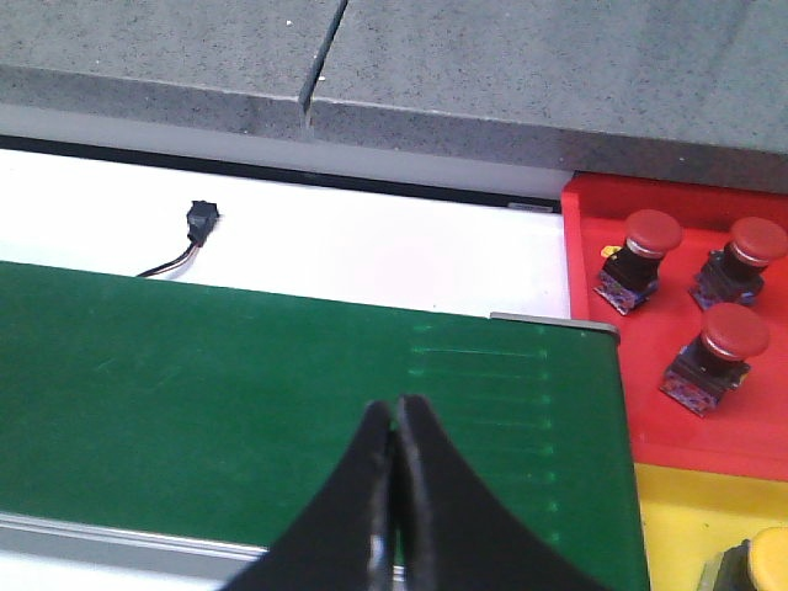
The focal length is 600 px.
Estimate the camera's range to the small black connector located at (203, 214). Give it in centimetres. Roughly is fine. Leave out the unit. 49
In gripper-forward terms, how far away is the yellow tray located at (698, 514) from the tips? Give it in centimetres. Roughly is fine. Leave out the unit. 20
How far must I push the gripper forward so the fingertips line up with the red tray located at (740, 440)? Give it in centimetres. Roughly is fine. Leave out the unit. 24
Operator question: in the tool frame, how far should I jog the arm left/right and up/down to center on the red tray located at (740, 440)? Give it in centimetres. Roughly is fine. right 22; down 16
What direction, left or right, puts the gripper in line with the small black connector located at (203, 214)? left
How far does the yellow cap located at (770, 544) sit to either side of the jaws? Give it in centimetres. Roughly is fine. right 15
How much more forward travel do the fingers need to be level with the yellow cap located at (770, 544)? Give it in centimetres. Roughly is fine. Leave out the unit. 10
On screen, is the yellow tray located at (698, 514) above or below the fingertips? below
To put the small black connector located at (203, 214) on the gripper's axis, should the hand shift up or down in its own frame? down
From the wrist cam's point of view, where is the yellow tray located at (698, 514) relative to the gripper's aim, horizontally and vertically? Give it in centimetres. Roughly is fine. right 18; down 19
